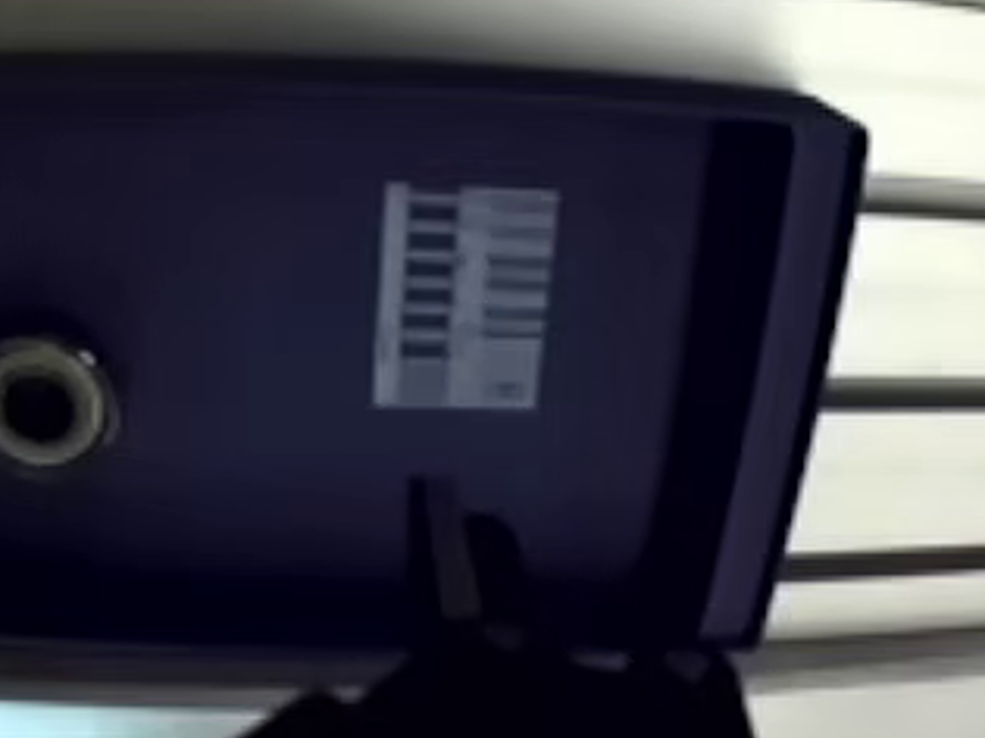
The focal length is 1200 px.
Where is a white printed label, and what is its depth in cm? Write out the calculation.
Pixel: (467, 232)
Edges: (381, 293), (549, 304)
Size in pixels = √((549 - 381)² + (304 - 293)²) = 168 px
True size ≈ 3.6 cm
Depth = focal length × true size / size in pixels = 1200 × 3.6 / 168 = 25.7 cm
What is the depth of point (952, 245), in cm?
25.4
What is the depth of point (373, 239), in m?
0.247
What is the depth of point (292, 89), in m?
0.216
